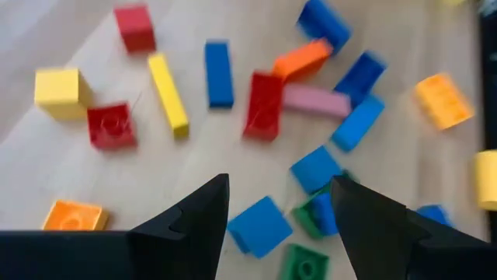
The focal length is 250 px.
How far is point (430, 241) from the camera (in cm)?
5.5
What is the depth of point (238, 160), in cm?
24.0
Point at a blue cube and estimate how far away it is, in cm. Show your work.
Position in the image: (349, 133)
Edge pixels: (349, 114), (368, 131)
Span in the image = sqrt((368 - 349)^2 + (131 - 114)^2) = 25 px
Physical span ≈ 2.6 cm
Distance from the camera = focal length * physical span / span in the image = 250 * 2.6 / 25 = 26.0 cm
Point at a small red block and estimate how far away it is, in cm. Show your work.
Position in the image: (109, 119)
Edge pixels: (107, 106), (114, 148)
Span in the image = sqrt((114 - 107)^2 + (148 - 106)^2) = 43 px
Physical span ≈ 3.5 cm
Distance from the camera = focal length * physical span / span in the image = 250 * 3.5 / 43 = 20.3 cm
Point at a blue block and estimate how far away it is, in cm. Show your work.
Position in the image: (259, 229)
Edge pixels: (246, 210), (272, 248)
Span in the image = sqrt((272 - 246)^2 + (248 - 210)^2) = 46 px
Physical span ≈ 2.9 cm
Distance from the camera = focal length * physical span / span in the image = 250 * 2.9 / 46 = 15.8 cm
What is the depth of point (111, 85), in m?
0.238
